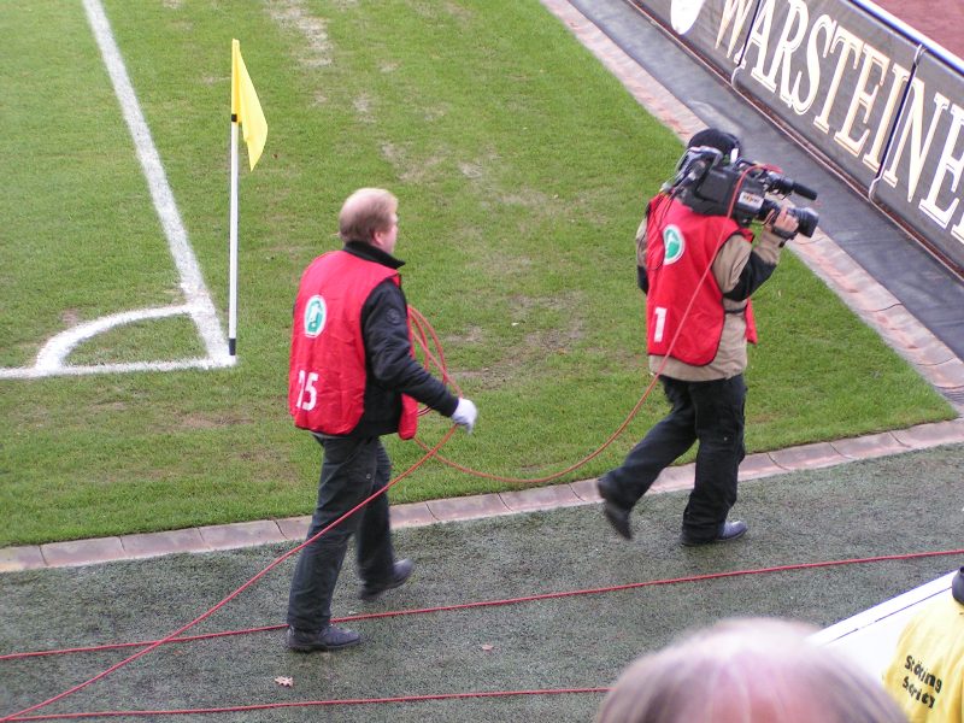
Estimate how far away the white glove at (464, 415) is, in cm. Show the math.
Endpoints: (471, 401), (460, 426)
Actual size ≈ 10.6 cm
Size in pixels = sqrt((471 - 460)^2 + (426 - 401)^2) = 27 px
Focal length ≈ 3160 px
Depth = focal length * actual size / size in pixels = 3160 * 10.6 / 27 = 1240.6 cm
